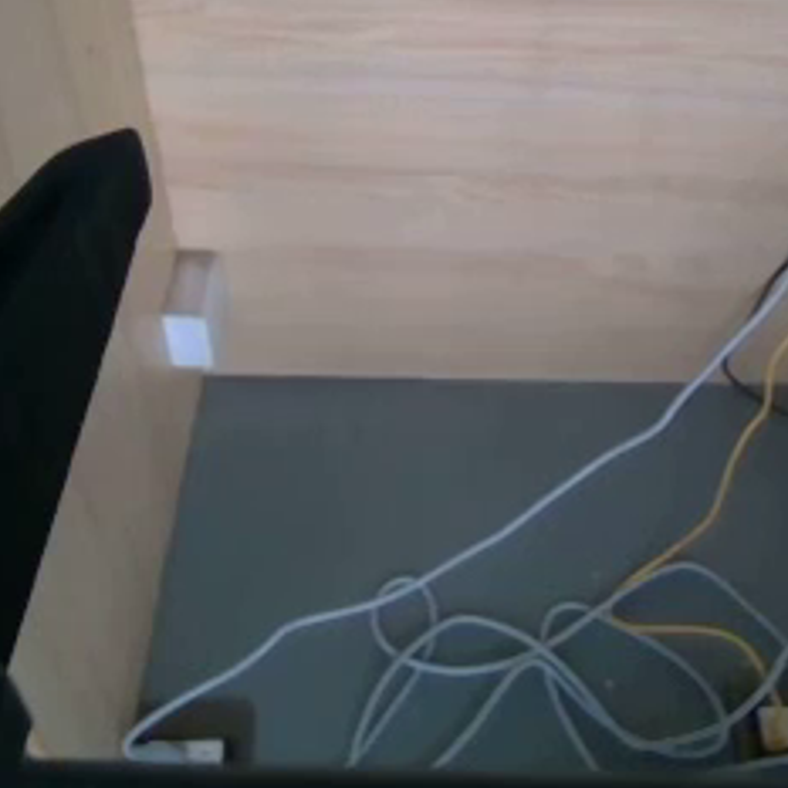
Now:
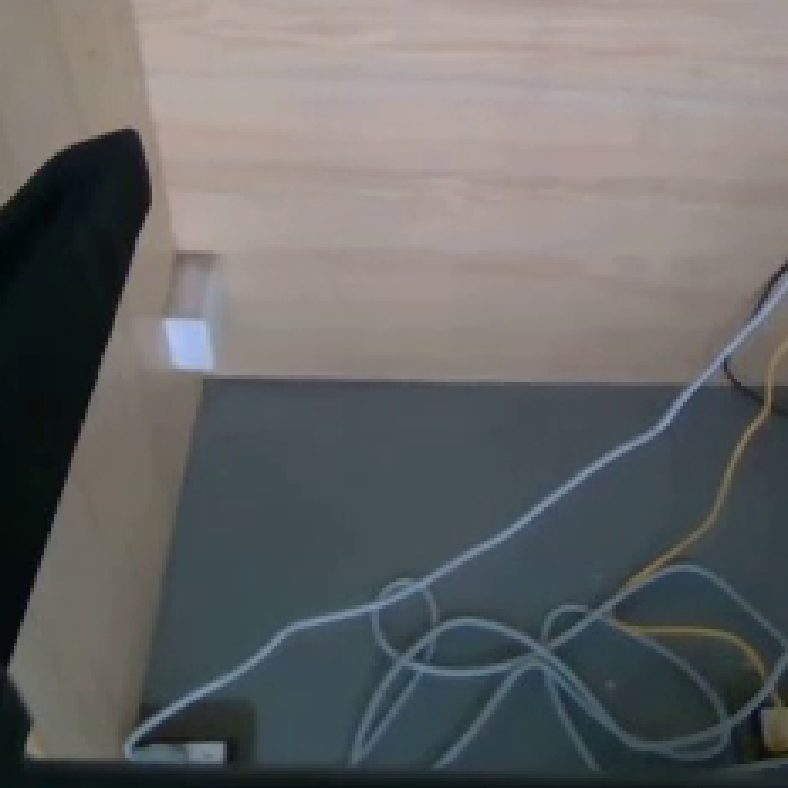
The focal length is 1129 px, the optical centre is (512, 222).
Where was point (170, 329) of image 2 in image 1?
[169, 327]
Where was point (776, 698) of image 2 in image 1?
[774, 697]
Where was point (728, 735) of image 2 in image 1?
[726, 734]
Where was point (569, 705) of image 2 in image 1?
[568, 703]
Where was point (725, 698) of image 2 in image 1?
[723, 697]
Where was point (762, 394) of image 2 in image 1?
[761, 392]
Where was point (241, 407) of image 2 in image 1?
[241, 404]
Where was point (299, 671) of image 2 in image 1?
[297, 669]
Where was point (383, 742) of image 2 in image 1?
[382, 740]
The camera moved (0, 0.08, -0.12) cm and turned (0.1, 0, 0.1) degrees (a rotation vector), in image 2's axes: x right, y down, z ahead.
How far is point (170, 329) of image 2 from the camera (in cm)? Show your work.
Same point in image 1: (169, 327)
Lens distortion: small
Without the rotation = (169, 327) rotated by (-0.1, 0, -0.1) degrees = (169, 330)
Parallax in x = 169 − 170 = -1 px, too small to triangulate
Depth by eye ≈ 99.0 cm
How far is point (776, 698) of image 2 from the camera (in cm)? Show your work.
Same point in image 1: (774, 697)
Lens distortion: small
Without the rotation = (774, 697) rotated by (-0.1, 0, -0.1) degrees = (775, 699)
Parallax in x = 775 − 776 = -1 px, too small to triangulate
Depth by eye ≈ 105.1 cm
